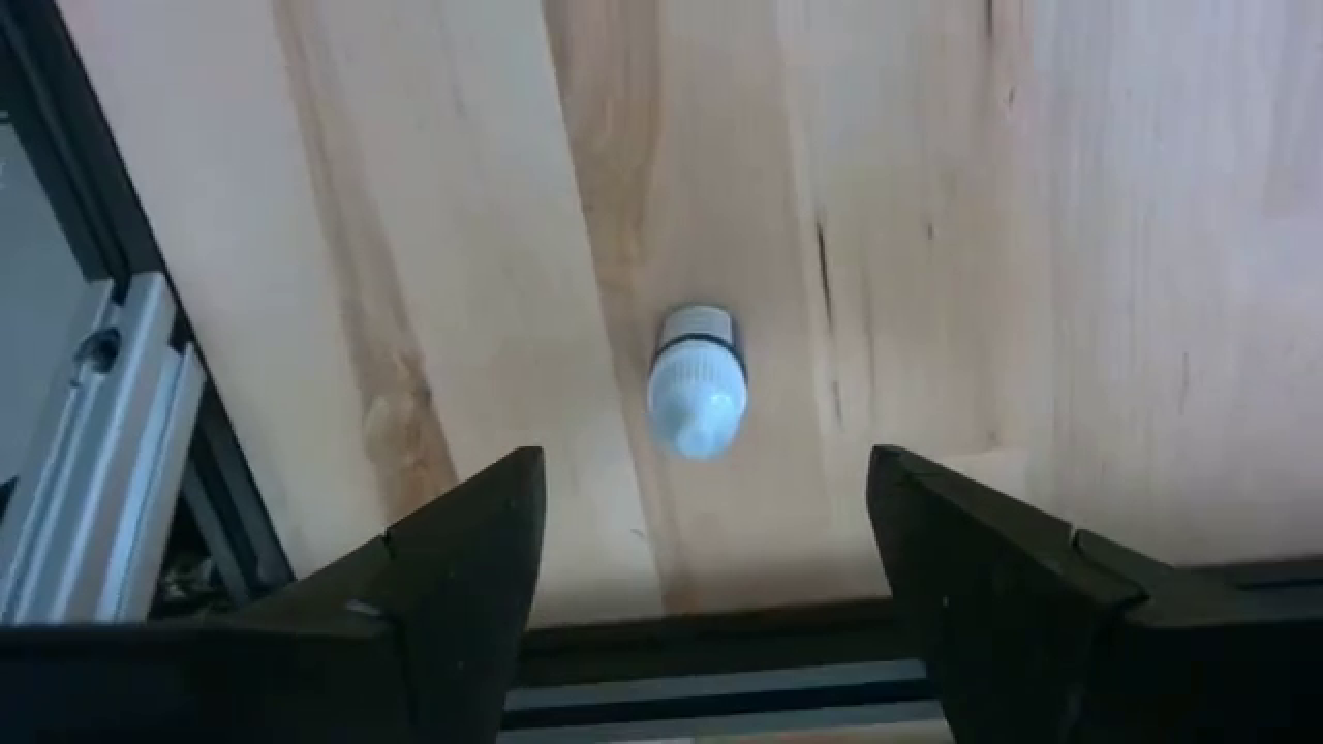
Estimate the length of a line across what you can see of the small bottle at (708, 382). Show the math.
Real span: about 1.6 cm
Endpoints: (650, 382), (745, 382)
Span in pixels = 745 - 650 = 95 px
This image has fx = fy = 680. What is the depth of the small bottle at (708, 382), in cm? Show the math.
Distance = focal length * real span / span in pixels = 680 * 1.6 / 95 = 11.5 cm
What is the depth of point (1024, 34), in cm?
12.1
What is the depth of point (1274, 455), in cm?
14.6
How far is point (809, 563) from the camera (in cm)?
16.4
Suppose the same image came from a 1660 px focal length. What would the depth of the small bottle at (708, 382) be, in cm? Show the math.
Distance = focal length * real span / span in pixels = 1660 * 1.6 / 95 = 28.0 cm
